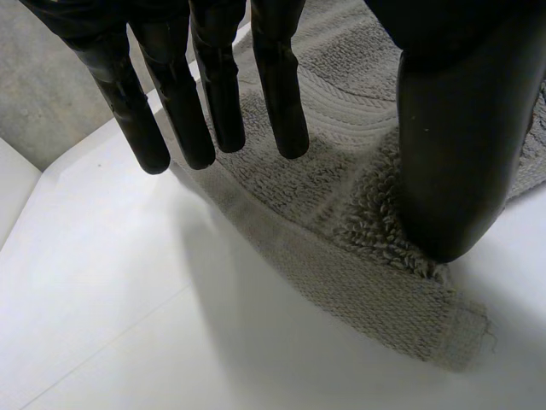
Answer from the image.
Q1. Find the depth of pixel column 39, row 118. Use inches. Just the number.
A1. 22.2

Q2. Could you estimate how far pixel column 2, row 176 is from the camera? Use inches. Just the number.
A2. 18.8

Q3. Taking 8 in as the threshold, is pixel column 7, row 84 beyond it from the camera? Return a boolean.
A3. true

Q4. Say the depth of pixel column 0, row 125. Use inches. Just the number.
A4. 21.6

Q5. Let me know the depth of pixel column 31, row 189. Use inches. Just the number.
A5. 20.4

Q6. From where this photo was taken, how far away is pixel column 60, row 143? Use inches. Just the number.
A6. 23.3

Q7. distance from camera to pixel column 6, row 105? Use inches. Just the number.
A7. 21.2

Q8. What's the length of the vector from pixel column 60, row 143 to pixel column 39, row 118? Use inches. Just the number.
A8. 2.0

